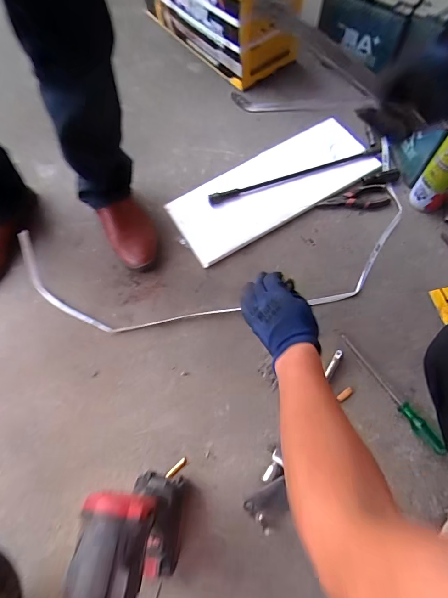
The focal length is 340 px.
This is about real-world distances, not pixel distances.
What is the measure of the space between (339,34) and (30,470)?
1018mm

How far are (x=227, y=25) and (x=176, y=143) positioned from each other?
0.261m

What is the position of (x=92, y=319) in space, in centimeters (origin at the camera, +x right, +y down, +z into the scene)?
(-24.4, 3.9, 62.7)

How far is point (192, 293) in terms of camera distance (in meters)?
0.651

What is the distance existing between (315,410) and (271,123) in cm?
61.2

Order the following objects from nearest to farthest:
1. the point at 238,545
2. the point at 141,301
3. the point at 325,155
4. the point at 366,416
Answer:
1. the point at 238,545
2. the point at 366,416
3. the point at 141,301
4. the point at 325,155

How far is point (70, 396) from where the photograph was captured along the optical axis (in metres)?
0.585

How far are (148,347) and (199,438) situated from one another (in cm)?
18.3

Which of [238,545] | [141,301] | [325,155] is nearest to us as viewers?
[238,545]

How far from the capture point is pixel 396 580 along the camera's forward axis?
0.166 meters

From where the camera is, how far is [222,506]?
507 mm

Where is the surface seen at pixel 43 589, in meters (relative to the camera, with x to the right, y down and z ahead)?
(-0.254, 0.408, 0.475)

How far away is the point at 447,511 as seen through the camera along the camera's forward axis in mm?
488

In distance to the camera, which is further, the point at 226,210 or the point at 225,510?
the point at 226,210

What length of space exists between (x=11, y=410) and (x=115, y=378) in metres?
0.179

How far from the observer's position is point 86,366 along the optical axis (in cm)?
60.6

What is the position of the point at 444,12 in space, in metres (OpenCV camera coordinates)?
(0.400, -0.519, 0.612)

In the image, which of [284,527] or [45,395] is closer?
[284,527]

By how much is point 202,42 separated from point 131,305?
64.6cm

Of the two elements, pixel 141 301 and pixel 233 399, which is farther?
pixel 141 301

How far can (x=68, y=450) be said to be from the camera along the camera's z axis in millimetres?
541

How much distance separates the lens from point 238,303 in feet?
2.086

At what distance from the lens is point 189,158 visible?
0.762m
